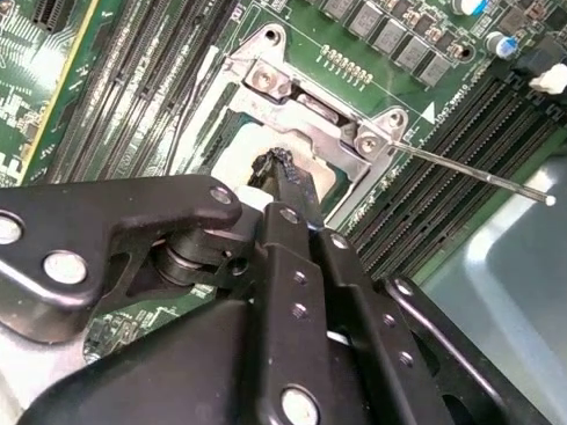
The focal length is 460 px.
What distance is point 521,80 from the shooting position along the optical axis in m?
0.160

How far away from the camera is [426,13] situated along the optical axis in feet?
0.529

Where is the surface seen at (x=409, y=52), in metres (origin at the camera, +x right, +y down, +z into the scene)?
(0.043, -0.055, 0.161)

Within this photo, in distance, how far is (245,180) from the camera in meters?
0.179

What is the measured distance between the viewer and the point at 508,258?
0.192 meters

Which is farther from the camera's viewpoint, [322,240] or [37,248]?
[322,240]

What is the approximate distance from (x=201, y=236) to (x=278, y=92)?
0.267 ft

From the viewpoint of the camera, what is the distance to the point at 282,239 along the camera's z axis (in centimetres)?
11.0

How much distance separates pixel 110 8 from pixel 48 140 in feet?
0.161

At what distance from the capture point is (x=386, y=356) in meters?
0.086

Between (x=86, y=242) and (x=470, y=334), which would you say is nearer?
(x=86, y=242)

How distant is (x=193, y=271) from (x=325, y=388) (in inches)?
2.04

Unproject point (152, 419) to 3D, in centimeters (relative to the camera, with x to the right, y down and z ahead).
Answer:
(-1.7, 2.7, 5.9)

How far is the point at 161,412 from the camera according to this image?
0.060 meters

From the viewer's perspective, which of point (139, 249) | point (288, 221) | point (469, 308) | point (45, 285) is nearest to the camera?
point (45, 285)

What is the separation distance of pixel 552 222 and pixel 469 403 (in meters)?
0.107

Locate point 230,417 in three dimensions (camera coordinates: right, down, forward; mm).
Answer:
(-8, 30, 66)

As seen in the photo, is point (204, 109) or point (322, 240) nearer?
point (322, 240)

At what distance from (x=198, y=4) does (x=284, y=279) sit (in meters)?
0.108

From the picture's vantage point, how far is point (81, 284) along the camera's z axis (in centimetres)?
6.8

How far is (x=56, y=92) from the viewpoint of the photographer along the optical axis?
13.3 cm

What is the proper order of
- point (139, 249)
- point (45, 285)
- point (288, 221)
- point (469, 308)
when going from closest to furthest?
point (45, 285)
point (139, 249)
point (288, 221)
point (469, 308)

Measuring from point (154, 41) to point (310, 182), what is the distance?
7.3 centimetres
